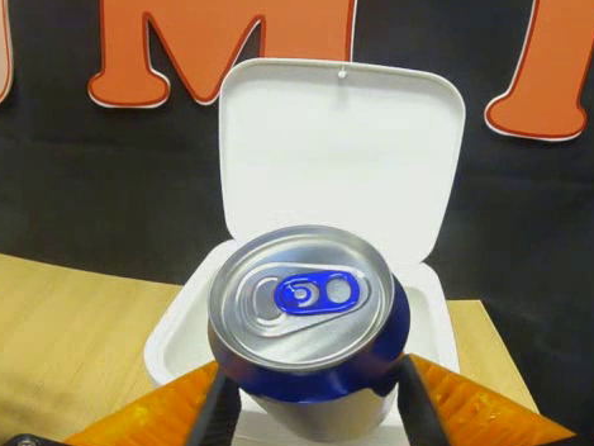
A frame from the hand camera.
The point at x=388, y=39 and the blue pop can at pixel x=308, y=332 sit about 351mm from each other.
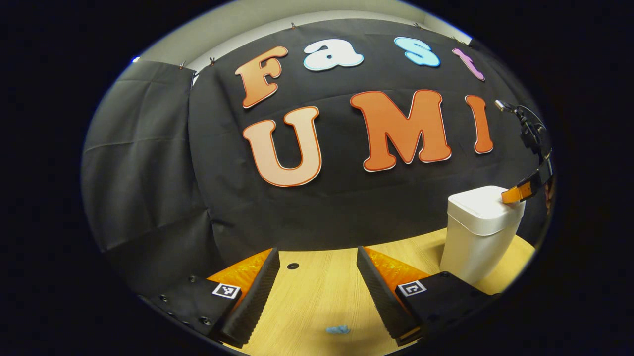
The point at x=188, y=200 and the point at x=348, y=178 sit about 778mm from each other.
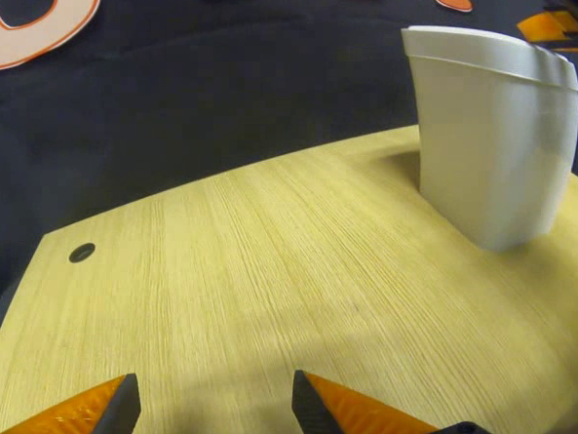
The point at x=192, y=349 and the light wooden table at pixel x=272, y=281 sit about 112mm from each other.
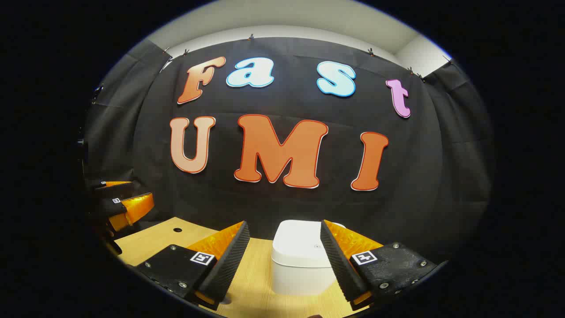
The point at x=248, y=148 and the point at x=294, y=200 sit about 277mm from each other.
